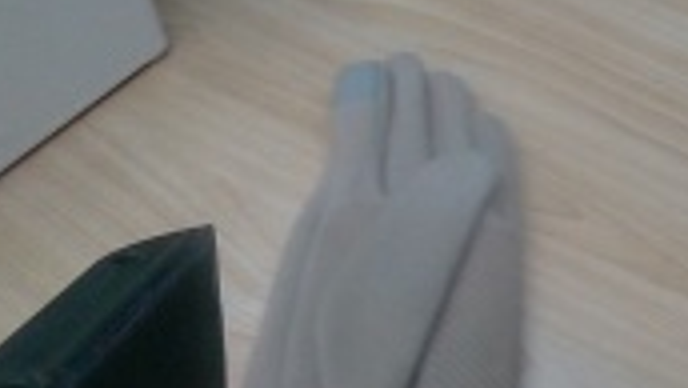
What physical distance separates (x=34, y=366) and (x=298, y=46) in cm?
33.2

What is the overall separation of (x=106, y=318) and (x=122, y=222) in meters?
0.27

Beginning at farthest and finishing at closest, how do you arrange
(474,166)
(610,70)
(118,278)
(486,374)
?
(610,70), (474,166), (486,374), (118,278)

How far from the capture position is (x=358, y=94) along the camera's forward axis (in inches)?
14.25

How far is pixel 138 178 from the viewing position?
0.35 metres

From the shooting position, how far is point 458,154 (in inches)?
13.15

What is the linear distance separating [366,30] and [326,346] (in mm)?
165

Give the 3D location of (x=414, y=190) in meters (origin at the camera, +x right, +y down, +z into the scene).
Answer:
(0.027, -0.001, 0.325)

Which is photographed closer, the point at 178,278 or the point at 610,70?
the point at 178,278

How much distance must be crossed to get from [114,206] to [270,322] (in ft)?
0.28

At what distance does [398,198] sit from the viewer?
32.3cm

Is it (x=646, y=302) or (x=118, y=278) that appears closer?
(x=118, y=278)

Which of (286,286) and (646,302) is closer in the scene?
(646,302)

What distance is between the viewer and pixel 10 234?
0.34 m

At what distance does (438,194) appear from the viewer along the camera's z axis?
1.056ft

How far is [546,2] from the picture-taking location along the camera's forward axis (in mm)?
393

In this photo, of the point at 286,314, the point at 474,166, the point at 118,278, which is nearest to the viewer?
the point at 118,278

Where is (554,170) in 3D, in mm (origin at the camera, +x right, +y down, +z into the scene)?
(80, -9, 325)

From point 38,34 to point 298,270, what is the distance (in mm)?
133

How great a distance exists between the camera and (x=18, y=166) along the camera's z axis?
36.2 centimetres

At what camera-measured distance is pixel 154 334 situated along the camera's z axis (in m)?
0.08

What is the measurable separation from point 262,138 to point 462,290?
4.33 inches

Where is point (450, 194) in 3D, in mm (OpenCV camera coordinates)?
(40, 0, 321)
